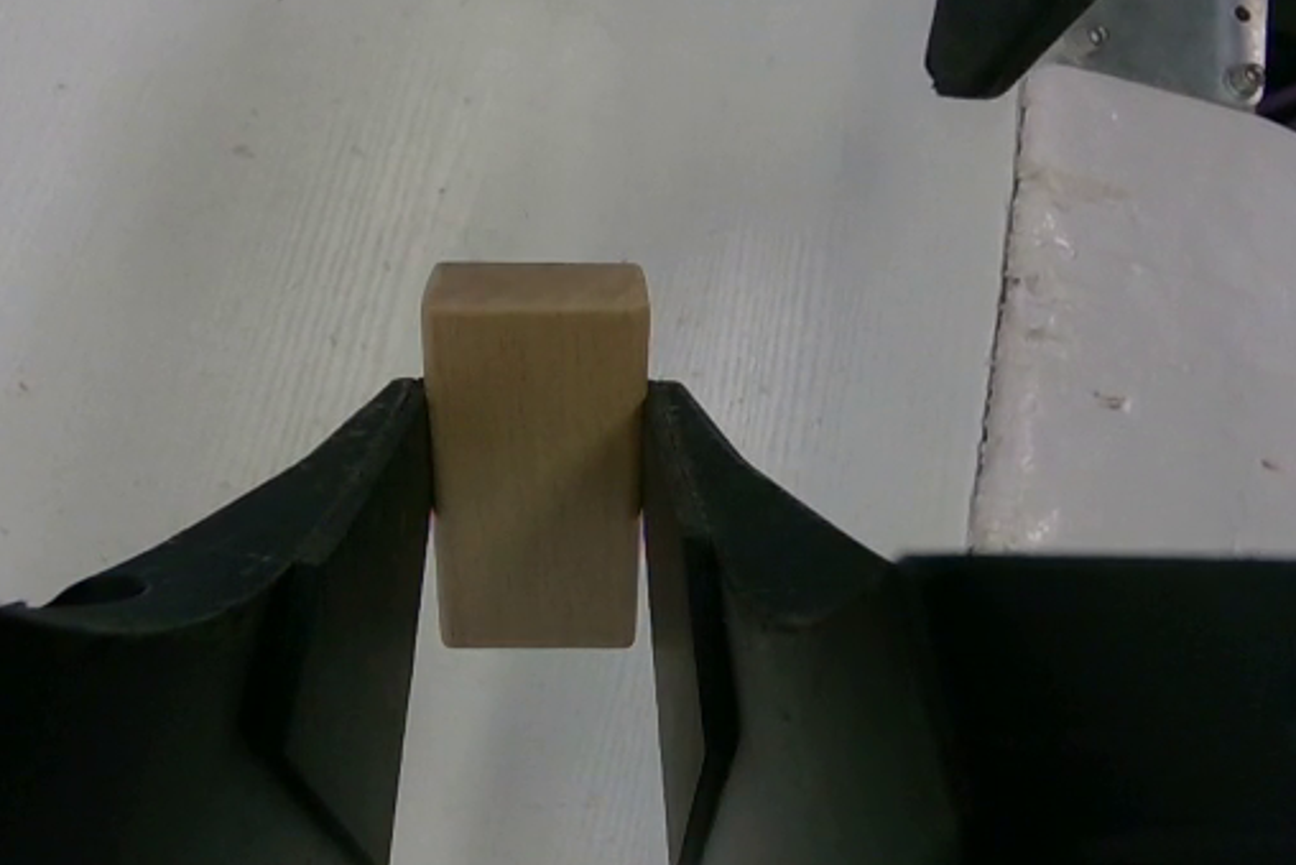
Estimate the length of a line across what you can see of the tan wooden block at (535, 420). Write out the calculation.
Physical size ≈ 6.2 cm
Edge pixels: (535, 266), (535, 646)
Apparent size = 646 - 266 = 380 px
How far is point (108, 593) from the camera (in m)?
0.073
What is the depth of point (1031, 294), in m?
0.351
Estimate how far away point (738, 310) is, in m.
0.342
